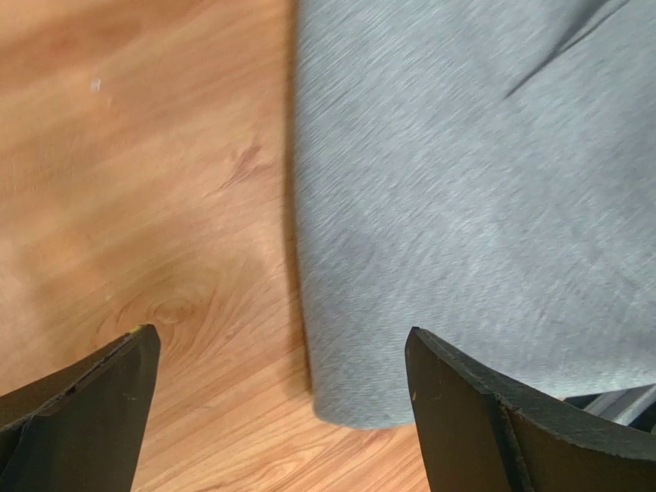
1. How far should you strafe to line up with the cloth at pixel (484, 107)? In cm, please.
9.2 cm right
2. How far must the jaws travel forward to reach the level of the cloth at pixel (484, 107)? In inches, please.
around 4.9 in
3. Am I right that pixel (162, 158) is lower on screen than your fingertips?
no
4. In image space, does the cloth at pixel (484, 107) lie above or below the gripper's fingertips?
above
